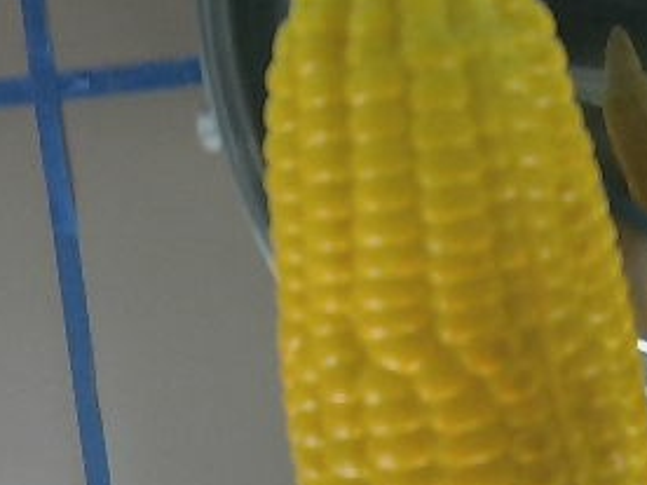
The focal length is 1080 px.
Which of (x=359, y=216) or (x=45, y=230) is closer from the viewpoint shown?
(x=359, y=216)

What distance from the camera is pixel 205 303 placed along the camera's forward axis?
1.238 feet

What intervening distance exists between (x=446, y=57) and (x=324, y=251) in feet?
0.085

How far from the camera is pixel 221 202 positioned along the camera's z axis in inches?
14.64

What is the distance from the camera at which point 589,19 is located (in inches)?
12.27

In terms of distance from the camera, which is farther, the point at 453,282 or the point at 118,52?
the point at 118,52

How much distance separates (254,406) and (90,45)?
13.6 centimetres

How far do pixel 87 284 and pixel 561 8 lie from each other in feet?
0.623

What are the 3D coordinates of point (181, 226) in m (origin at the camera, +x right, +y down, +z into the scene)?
(-0.048, -0.006, 0.377)

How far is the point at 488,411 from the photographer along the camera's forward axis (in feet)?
0.392

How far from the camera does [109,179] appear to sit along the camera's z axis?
0.384 meters

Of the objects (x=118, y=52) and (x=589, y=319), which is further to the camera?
(x=118, y=52)

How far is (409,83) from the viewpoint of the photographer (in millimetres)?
122

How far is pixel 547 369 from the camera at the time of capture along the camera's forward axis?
0.121m

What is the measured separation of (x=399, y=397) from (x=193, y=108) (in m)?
0.265

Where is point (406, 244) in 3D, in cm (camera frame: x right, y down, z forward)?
(0.9, 0.0, 12.0)

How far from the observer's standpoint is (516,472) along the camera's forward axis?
0.394ft

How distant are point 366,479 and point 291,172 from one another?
0.120 ft

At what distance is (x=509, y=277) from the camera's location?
12.0 cm

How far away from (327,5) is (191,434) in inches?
10.96

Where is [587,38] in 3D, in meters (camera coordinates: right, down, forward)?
(0.077, -0.059, 0.313)
